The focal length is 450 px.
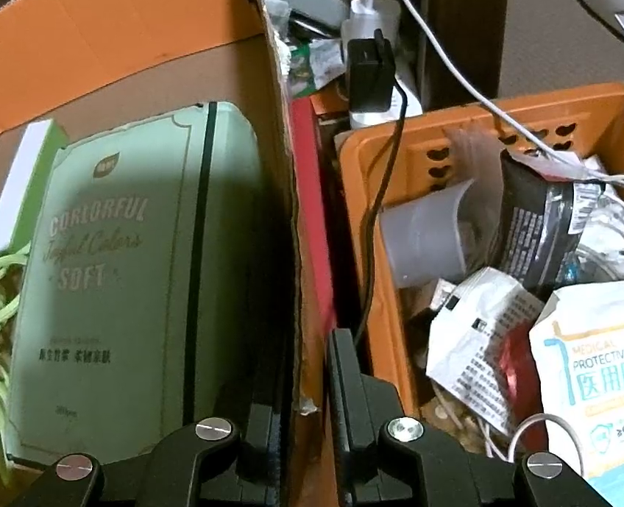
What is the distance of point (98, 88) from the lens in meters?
0.28

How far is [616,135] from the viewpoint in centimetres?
28.9

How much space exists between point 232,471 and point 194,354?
4.1 cm

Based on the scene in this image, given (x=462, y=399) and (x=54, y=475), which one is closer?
(x=54, y=475)

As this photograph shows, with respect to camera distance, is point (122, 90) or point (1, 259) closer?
point (1, 259)

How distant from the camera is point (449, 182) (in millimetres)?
319

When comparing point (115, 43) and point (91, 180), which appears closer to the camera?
point (91, 180)

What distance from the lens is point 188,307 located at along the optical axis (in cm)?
11.4

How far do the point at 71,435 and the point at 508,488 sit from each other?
11.0cm

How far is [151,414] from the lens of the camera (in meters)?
0.10

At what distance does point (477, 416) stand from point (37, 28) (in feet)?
1.17

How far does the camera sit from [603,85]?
0.27 metres

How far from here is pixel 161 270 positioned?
11.9 centimetres

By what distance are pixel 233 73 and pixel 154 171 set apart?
0.493 feet

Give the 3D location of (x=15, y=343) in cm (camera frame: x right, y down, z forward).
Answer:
(-9.8, 3.1, 12.5)

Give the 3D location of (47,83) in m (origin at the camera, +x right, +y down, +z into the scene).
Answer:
(-0.189, -0.119, 0.266)

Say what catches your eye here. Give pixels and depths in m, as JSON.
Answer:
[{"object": "sofa", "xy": [591, 61], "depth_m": 0.417}, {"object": "green tissue pack", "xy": [139, 266], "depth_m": 0.121}]

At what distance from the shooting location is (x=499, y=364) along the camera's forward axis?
22.6 centimetres
